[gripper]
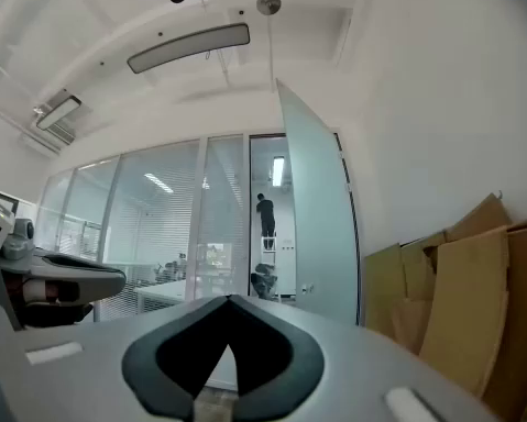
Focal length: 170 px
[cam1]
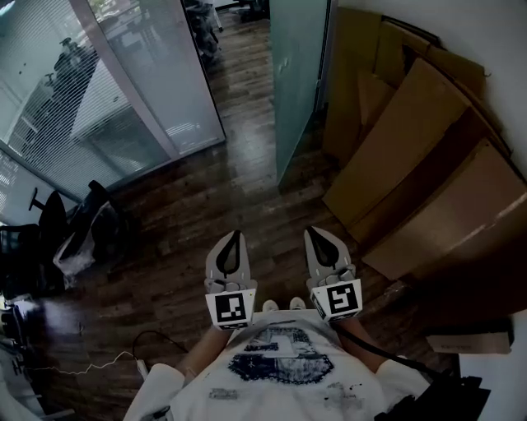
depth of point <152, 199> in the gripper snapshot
1.31 m
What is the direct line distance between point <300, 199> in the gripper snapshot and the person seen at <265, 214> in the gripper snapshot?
0.59 m
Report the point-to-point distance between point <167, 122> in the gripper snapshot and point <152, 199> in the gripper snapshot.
0.94 m
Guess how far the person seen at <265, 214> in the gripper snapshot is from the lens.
1.31 m
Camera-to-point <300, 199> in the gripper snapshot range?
0.75 m
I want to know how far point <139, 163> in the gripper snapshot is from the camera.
1.42 m
